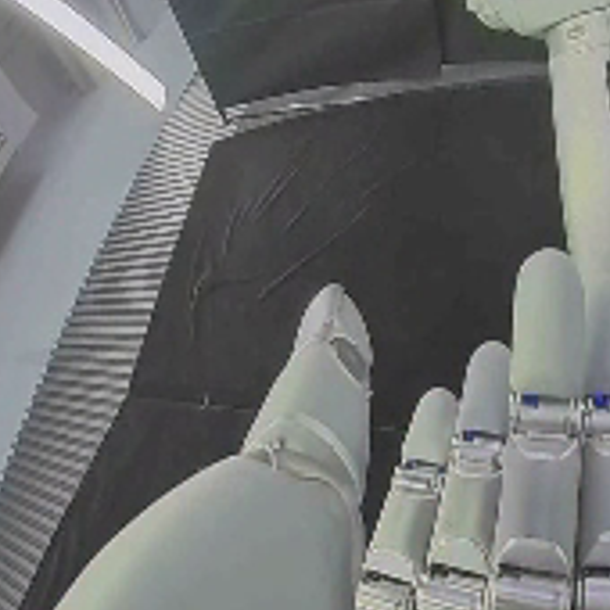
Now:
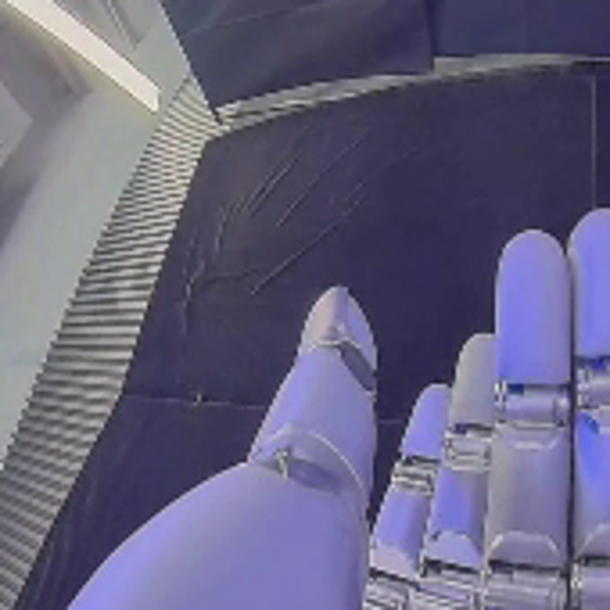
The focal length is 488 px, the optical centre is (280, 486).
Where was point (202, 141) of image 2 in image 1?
[209, 142]
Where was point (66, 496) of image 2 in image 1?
[72, 496]
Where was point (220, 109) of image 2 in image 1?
[227, 110]
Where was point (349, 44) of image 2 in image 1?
[358, 49]
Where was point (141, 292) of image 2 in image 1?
[148, 293]
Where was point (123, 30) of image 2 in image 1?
[130, 27]
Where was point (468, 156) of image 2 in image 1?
[476, 165]
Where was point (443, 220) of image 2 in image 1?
[450, 230]
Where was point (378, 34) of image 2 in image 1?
[387, 39]
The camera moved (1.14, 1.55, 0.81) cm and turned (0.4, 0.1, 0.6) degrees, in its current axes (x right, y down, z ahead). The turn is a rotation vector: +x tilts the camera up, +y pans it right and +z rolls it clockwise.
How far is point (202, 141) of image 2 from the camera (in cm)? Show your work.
In image 1: (209, 142)
Lens distortion: too large to triangulate
Depth ≈ 145.4 cm
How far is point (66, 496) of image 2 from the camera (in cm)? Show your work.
In image 1: (72, 496)
Lens distortion: too large to triangulate
Depth ≈ 119.4 cm
